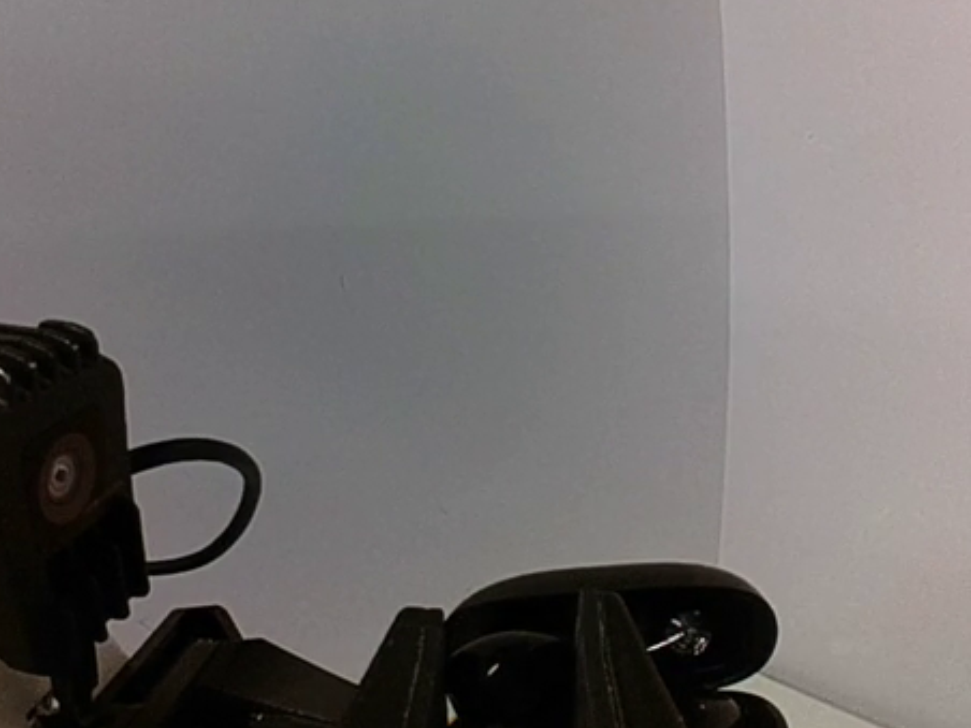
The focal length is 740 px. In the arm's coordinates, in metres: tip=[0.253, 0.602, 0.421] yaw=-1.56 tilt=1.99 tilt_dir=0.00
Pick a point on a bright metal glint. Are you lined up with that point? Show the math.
Bright metal glint: at (688, 632)
Going straight down, the gripper lands at: (496, 662)
Error right in the image ≈ 0.029 m
Error up in the image ≈ 0.007 m
Image right, in the arm's axes = (cos(yaw), sin(yaw)) = (cos(-1.56), sin(-1.56)) = (0.011, -1.000)
Image up, in the arm's axes = (-sin(yaw), cos(yaw)) = (1.000, 0.011)
Move = error right · image right + error up · image up = 0.029 · (0.011, -1.000) + 0.007 · (1.000, 0.011) = (0.007, -0.029) m
Goal = tip + move = (0.253, 0.602) + (0.007, -0.029) = (0.260, 0.573) m
Distance to move = √(0.007² + (-0.029)²) = 0.030 m
Lined up (within 0.02 m)? 0.030 ≥ 0.02, so no
